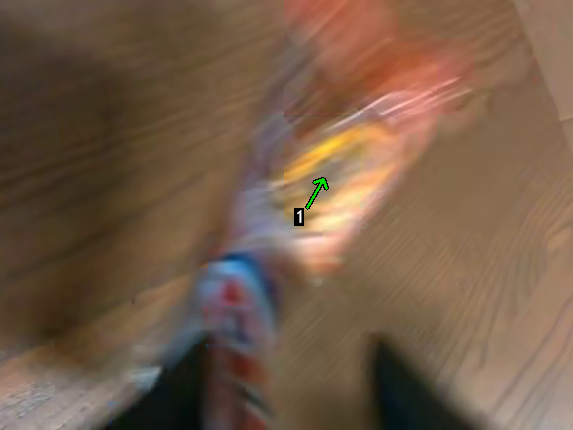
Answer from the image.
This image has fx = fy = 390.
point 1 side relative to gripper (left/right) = right
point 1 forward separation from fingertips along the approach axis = 0.163 m
